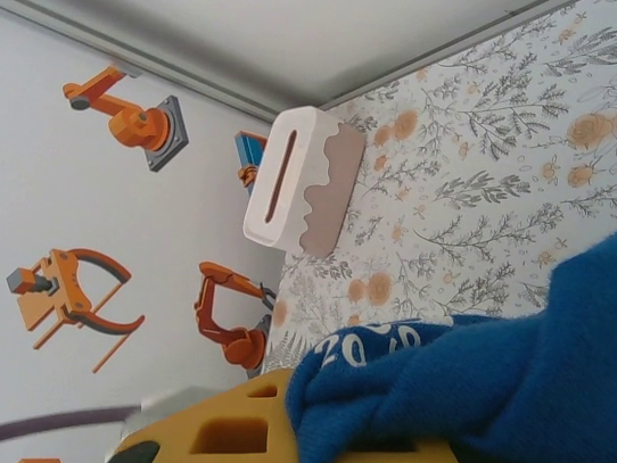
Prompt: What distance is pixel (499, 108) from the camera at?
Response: Its depth is about 43.9 cm.

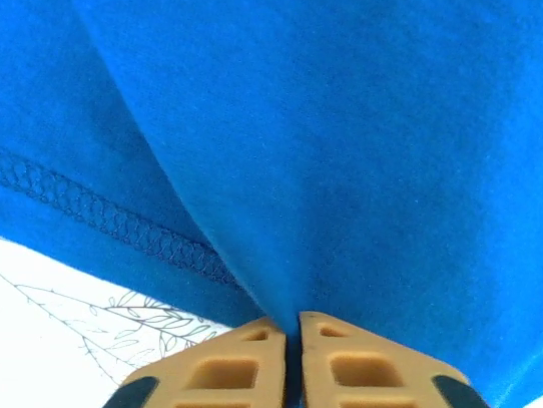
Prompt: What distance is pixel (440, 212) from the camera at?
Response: Its depth is about 9.5 cm.

